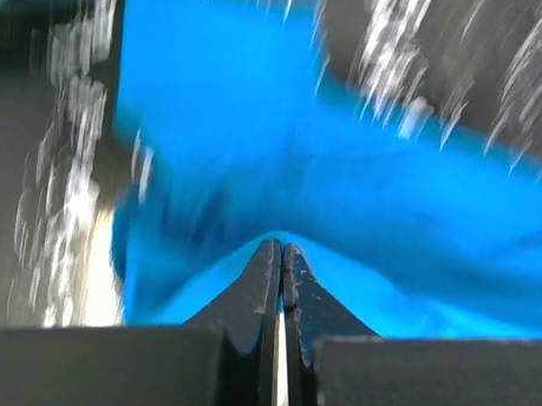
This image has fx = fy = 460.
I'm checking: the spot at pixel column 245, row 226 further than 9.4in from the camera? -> yep
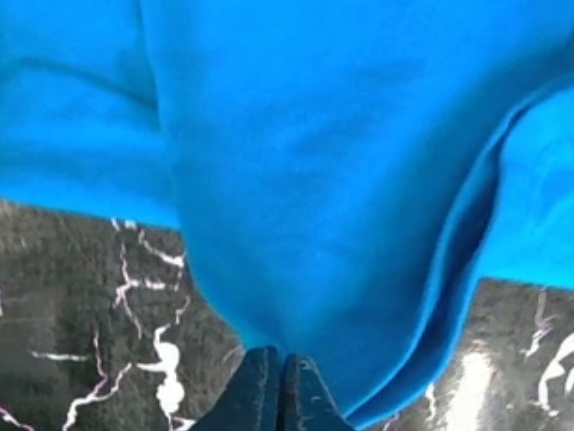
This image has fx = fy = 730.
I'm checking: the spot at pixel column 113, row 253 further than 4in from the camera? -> yep
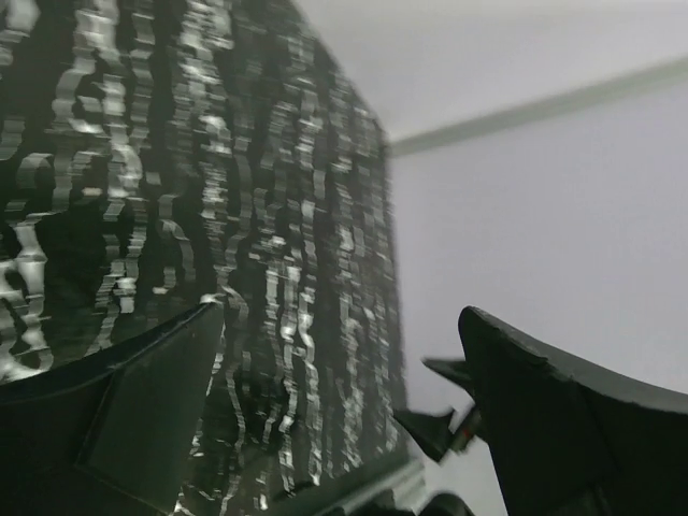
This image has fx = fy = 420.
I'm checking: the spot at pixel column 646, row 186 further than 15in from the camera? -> yep
